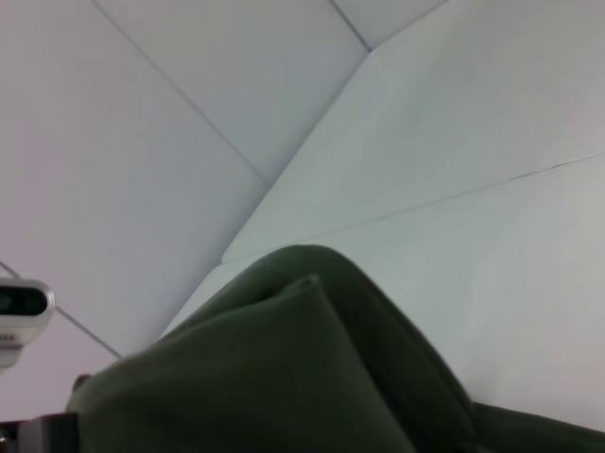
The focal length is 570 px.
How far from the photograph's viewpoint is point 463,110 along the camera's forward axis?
65.3cm

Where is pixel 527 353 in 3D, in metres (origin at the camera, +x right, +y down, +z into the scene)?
(0.126, 0.071, 0.330)

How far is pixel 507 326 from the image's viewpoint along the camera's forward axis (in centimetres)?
35.8

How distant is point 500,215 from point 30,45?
2.440 ft

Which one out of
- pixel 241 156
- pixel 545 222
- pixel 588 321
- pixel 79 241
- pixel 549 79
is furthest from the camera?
pixel 241 156

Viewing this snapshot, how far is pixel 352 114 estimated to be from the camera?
0.981 meters

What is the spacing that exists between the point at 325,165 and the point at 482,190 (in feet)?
1.353

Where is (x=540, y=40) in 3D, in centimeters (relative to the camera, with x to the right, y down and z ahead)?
(25.8, -21.1, 64.2)

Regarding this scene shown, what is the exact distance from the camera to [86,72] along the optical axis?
2.959ft

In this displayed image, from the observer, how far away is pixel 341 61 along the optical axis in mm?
1191

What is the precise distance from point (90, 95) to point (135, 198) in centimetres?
17.3

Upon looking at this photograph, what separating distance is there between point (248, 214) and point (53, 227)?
0.326 m

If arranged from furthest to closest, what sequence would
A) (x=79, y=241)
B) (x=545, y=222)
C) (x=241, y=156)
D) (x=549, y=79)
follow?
(x=241, y=156) → (x=79, y=241) → (x=549, y=79) → (x=545, y=222)

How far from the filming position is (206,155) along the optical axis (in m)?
1.003

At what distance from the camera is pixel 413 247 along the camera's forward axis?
1.676ft

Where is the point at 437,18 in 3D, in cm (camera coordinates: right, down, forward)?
(22.9, -37.5, 102.3)

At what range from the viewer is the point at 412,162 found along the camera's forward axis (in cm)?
65.1

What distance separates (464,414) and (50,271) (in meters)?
0.694

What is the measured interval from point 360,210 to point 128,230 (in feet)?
1.384

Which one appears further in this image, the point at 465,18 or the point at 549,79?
the point at 465,18

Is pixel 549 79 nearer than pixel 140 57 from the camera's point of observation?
Yes

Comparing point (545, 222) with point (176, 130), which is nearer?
point (545, 222)

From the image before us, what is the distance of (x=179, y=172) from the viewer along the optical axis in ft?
3.177
